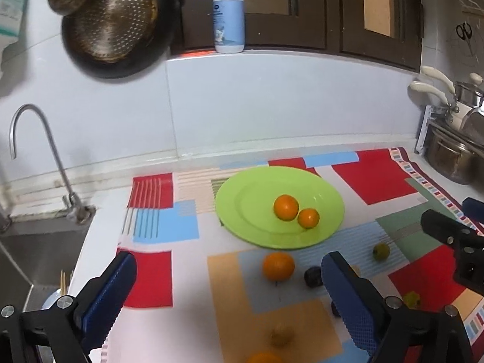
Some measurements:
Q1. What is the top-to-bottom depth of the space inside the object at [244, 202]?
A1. 1.5 cm.

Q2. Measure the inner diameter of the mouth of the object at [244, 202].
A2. 19.2 cm.

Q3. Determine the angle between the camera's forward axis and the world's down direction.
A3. 57°.

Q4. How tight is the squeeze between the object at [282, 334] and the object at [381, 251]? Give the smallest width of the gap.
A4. 16.5 cm.

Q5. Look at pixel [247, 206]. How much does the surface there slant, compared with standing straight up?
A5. 85°.

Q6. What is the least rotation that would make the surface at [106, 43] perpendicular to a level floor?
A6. 5°.

